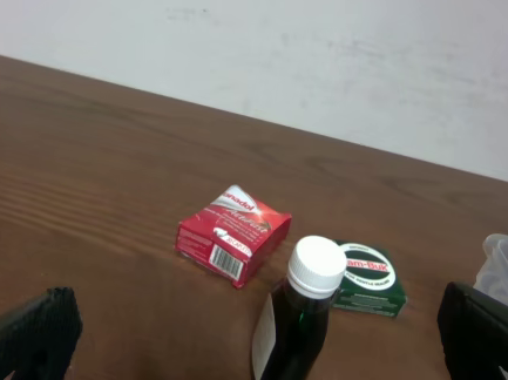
If tape were laid horizontally from the left edge of the picture, which would it reach only using more tape, the bottle at (292,321) or the green packet at (371,291)? -> the green packet
For a time-of-flight sensor at the lens, would the green packet at (371,291) or the white cap at (319,258) return its echo earlier? Answer the white cap at (319,258) or the green packet at (371,291). -> the white cap
To start with the rightmost of the two items in the image, which should the arm pick up, the bottle at (292,321) or the green packet at (371,291)? -> the green packet
Suppose we store range-from-camera for the white cap at (319,258) and the green packet at (371,291). Which gets the maximum of the two ranges, the white cap at (319,258) or the green packet at (371,291)? -> the green packet
